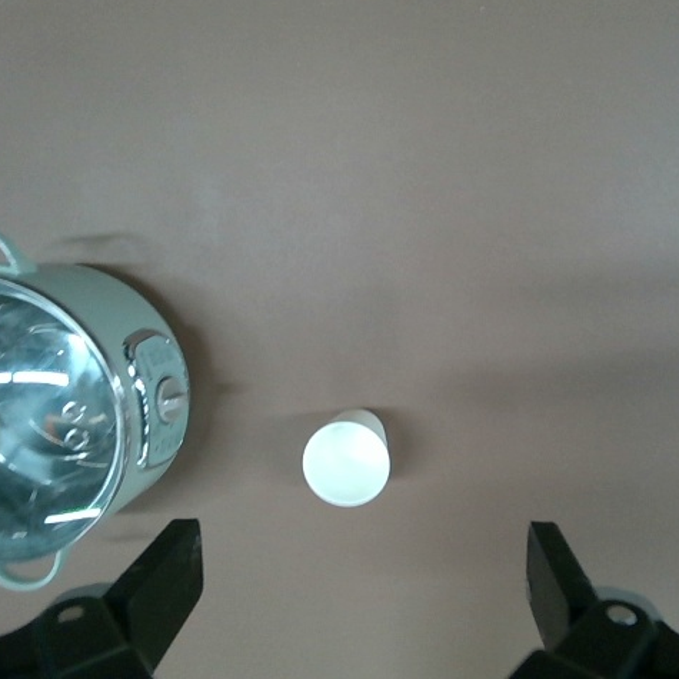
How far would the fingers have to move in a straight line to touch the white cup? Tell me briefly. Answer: 32.7 centimetres from the fingertips.
